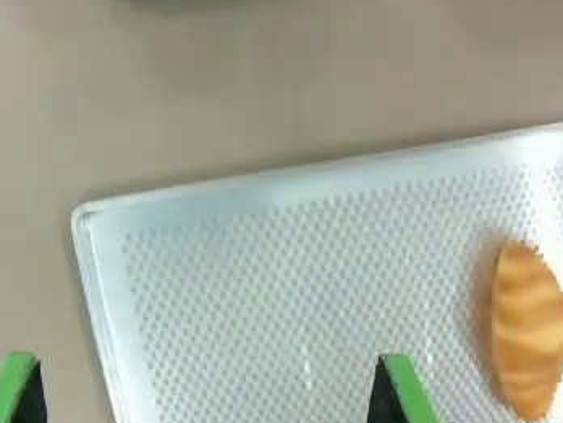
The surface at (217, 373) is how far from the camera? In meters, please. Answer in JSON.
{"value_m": 0.389}
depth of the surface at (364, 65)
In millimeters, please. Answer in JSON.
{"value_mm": 371}
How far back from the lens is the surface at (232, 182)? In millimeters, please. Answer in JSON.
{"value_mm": 369}
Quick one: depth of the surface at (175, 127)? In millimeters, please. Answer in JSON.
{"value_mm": 361}
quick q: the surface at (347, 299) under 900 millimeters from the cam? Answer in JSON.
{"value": true}
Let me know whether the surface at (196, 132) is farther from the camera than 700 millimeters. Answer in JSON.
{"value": false}
